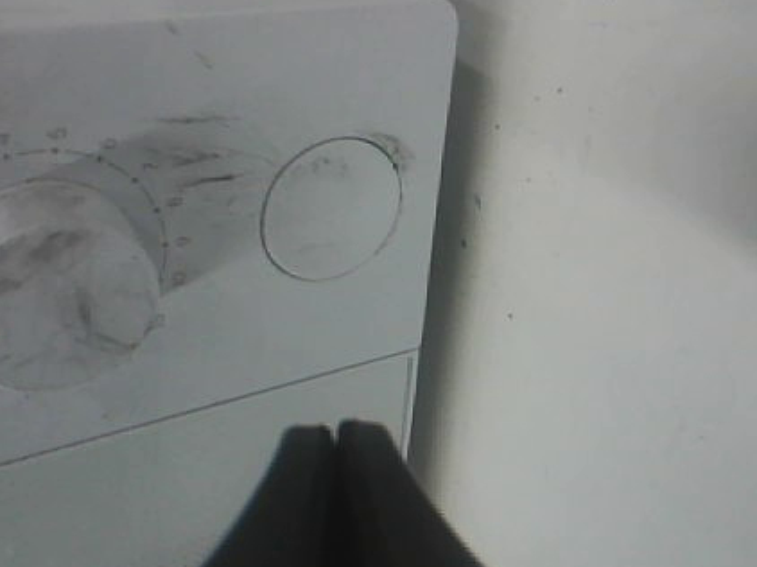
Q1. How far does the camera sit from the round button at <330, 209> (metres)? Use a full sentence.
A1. The distance from the camera to the round button at <330, 209> is 0.200 m.

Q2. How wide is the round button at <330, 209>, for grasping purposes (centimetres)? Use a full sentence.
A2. The round button at <330, 209> is approximately 3.5 cm in width.

